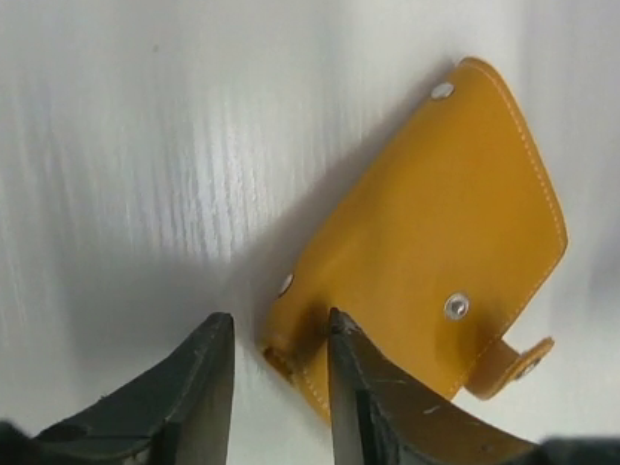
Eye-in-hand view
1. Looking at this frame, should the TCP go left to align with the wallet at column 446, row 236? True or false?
false
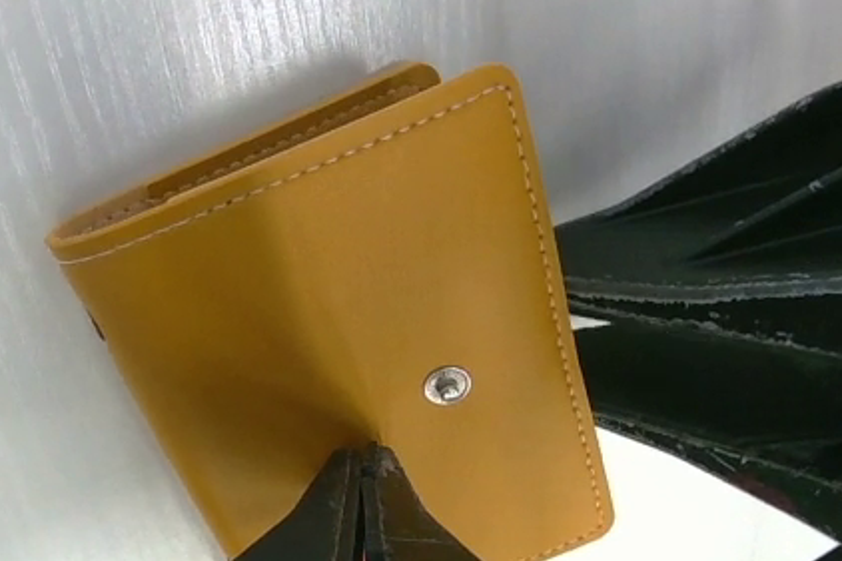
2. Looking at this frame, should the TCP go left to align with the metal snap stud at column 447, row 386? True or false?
false
